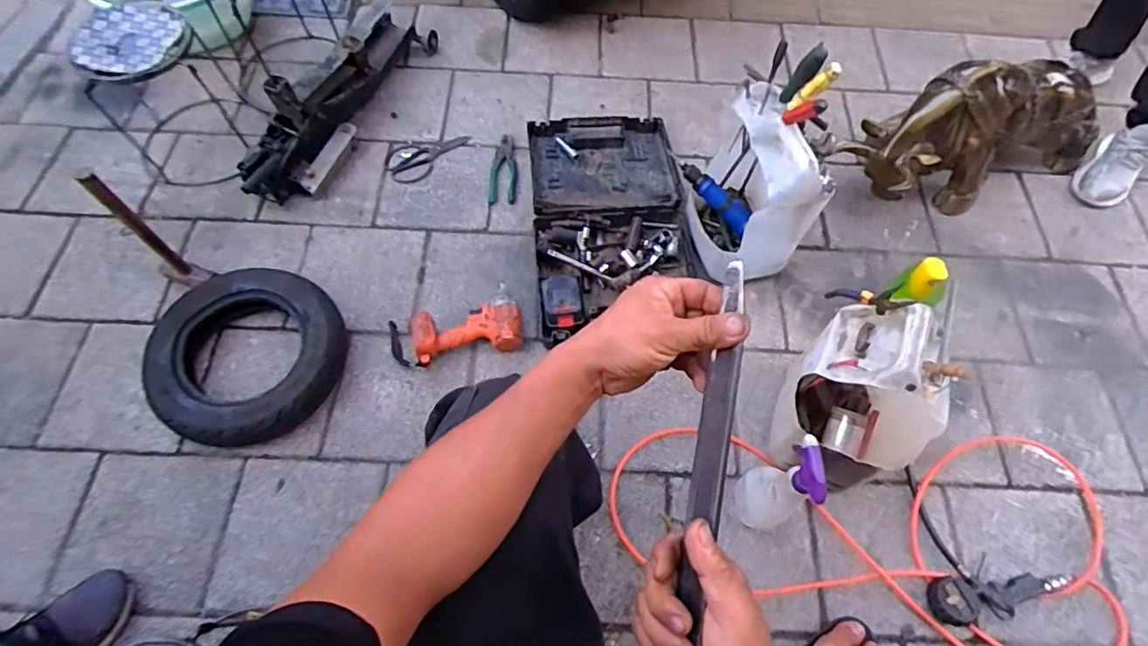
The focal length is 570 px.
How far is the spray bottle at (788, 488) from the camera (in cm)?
86.4
